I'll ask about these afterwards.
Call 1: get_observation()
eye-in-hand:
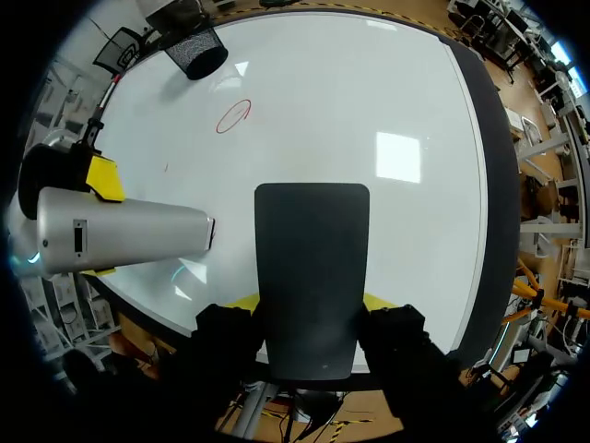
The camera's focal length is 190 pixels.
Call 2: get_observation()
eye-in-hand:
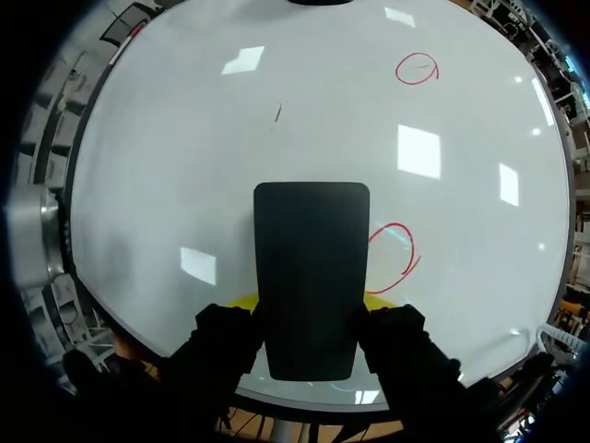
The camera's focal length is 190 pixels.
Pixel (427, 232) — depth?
10.6 centimeters
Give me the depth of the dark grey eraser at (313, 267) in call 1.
8.7 centimeters
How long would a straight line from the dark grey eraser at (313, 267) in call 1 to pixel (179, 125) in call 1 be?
28.5 centimeters
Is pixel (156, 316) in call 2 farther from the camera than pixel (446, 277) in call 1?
No
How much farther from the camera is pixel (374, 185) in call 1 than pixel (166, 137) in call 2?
7.4 centimeters
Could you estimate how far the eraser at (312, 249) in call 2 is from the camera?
8.2 centimeters
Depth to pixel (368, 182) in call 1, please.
19.6 centimeters
